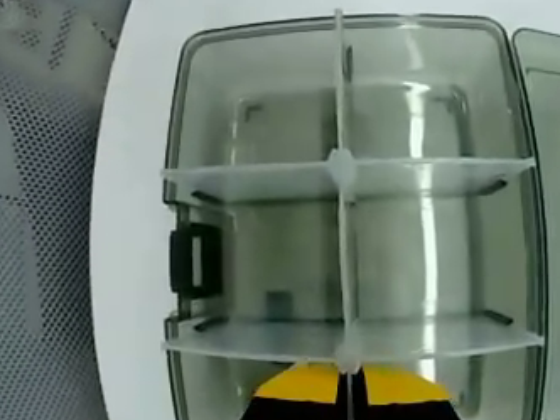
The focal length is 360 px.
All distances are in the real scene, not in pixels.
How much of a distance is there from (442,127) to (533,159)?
58 mm

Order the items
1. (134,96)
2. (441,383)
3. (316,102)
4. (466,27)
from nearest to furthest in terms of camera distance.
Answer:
1. (466,27)
2. (441,383)
3. (316,102)
4. (134,96)

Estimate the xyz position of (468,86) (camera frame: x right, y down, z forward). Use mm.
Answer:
(75, -51, 125)

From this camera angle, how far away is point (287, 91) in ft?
0.51

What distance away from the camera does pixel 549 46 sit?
97 mm

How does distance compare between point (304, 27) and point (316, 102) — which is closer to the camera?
point (304, 27)

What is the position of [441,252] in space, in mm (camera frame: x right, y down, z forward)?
(63, 17, 131)

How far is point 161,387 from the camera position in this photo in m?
0.15

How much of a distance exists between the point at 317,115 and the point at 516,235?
0.311 feet

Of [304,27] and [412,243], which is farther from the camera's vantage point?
[412,243]

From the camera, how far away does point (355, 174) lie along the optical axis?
0.337ft

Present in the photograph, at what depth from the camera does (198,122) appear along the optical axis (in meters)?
0.13

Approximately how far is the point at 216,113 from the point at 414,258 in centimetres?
10.0

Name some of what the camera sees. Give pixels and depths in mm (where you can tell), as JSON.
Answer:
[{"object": "open plastic box", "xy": [186, 95], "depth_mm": 117}, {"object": "dark latch", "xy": [196, 258], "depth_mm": 122}, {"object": "clear divider", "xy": [343, 248]}]

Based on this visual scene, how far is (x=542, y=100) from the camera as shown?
100mm

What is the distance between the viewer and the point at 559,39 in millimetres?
94

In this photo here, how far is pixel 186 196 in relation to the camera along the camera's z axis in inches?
4.63

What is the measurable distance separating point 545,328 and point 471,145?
0.267 feet
